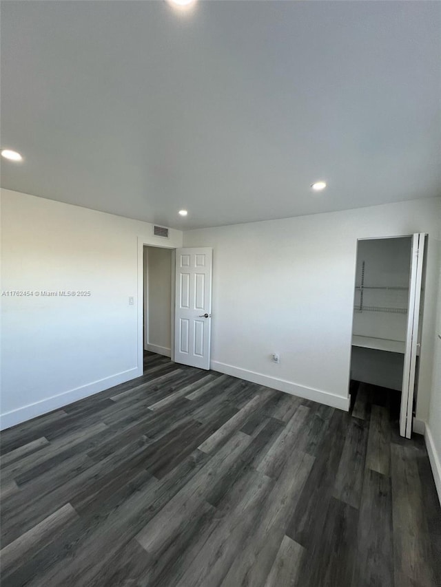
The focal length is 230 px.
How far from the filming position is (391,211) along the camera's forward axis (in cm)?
262

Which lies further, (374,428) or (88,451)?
(374,428)

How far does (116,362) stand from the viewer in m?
3.51

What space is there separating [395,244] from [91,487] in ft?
14.9

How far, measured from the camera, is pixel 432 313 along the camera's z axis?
2443mm

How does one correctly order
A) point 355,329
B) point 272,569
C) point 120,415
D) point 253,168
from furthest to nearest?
1. point 355,329
2. point 120,415
3. point 253,168
4. point 272,569

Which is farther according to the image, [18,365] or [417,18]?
[18,365]

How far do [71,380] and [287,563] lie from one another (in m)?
2.88

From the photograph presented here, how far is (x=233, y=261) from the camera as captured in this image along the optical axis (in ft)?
12.6

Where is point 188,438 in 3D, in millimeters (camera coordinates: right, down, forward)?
(-327, 1478, 2383)

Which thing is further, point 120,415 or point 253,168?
point 120,415

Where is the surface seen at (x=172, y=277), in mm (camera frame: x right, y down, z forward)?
(-936, -310, 4562)

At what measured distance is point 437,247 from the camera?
2.39 m

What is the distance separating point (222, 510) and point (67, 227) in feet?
10.7

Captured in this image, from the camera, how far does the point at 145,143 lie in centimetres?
153

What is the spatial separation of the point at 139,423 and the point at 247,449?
1.22 m

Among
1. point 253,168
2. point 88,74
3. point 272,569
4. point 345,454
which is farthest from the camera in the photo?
point 345,454

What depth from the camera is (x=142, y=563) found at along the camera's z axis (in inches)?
52.4

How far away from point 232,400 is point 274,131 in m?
2.98

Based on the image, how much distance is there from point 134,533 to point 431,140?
3092mm

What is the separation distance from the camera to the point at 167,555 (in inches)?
54.1

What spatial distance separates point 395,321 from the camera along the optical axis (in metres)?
3.42

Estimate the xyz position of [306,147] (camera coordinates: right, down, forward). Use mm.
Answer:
(575, -971, 1551)
